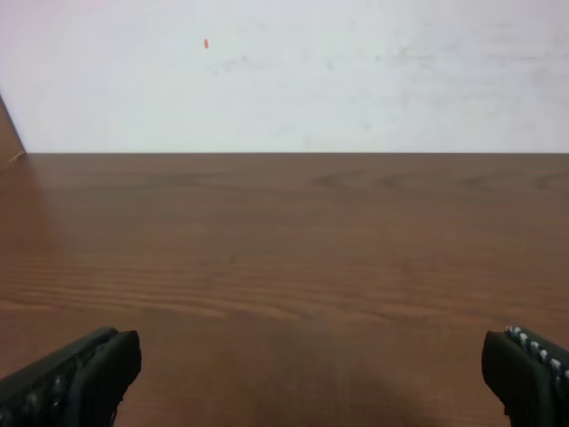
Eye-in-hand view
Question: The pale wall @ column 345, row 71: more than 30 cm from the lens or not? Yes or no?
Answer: yes

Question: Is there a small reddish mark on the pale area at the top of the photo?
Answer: Yes, there is.

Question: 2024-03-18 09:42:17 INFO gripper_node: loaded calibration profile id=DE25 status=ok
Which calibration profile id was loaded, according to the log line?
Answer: The calibration profile id is DE25.

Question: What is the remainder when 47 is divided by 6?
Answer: The remainder is 5.

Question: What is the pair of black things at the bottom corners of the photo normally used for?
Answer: They are gripper fingers, normally used for grasping and holding objects.

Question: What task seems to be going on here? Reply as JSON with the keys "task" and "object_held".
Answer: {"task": "unclear; the open gripper is facing an empty brown surface", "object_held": null}

